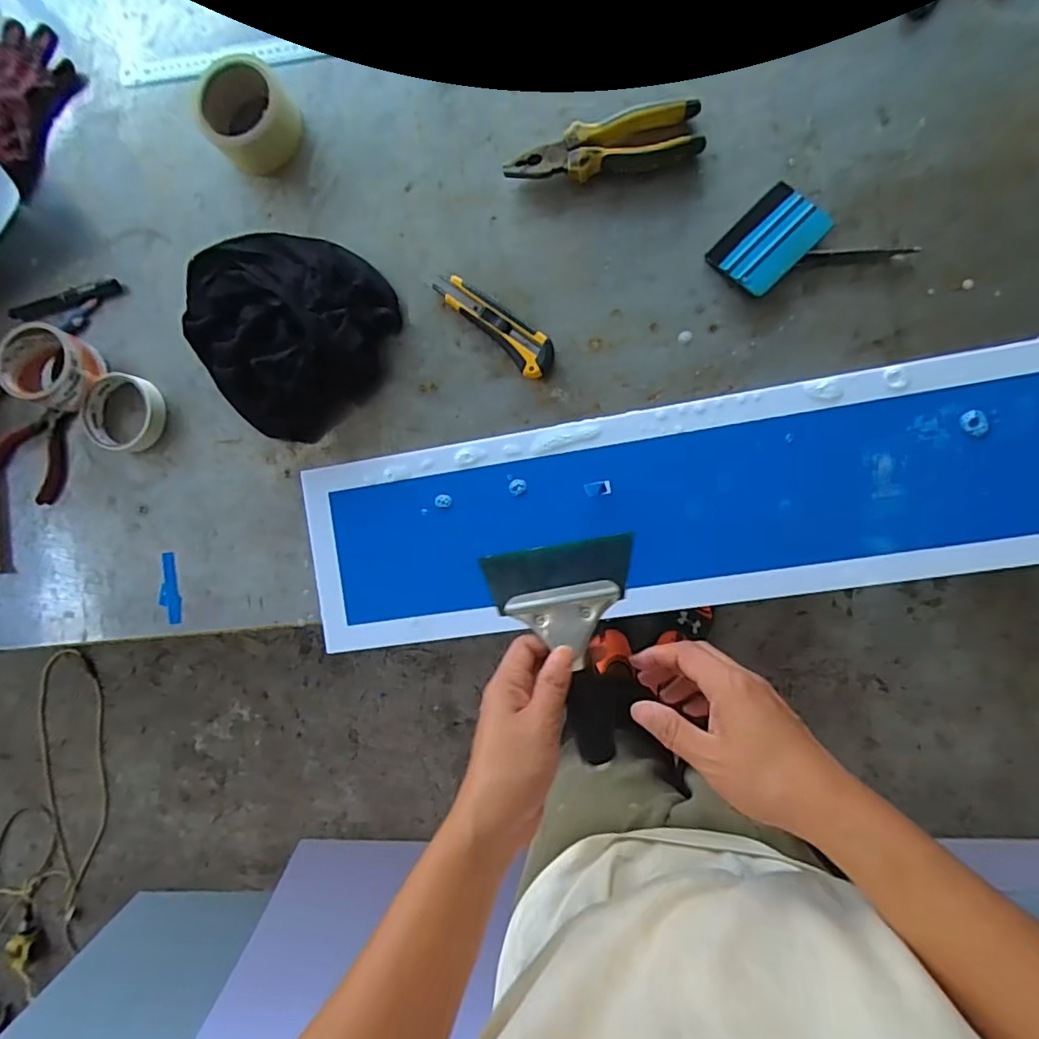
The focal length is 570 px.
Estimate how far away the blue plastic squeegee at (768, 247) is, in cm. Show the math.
Endpoints: (728, 281), (810, 200)
Real size ~ 11.0 cm
Size in the image = sqrt((810 - 728)**2 + (281 - 200)**2) = 115 px
Depth = focal length * real size / size in the image = 570 * 11.0 / 115 = 54.5 cm
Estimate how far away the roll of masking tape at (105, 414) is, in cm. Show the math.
Endpoints: (80, 413), (168, 413)
Real size ~ 10.0 cm
Size in the image = 168 - 80 = 88 px
Depth = focal length * real size / size in the image = 570 * 10.0 / 88 = 64.8 cm
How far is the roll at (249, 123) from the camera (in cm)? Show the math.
Endpoints: (210, 67), (285, 167)
Real size ~ 13.3 cm
Size in the image = sqrt((285 - 210)**2 + (167 - 67)**2) = 125 px
Depth = focal length * real size / size in the image = 570 * 13.3 / 125 = 60.6 cm
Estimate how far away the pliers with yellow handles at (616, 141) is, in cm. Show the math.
Endpoints: (502, 171), (692, 126)
Real size ~ 19.4 cm
Size in the image = sqrt((692 - 502)**2 + (171 - 126)**2) = 195 px
Depth = focal length * real size / size in the image = 570 * 19.4 / 195 = 56.7 cm
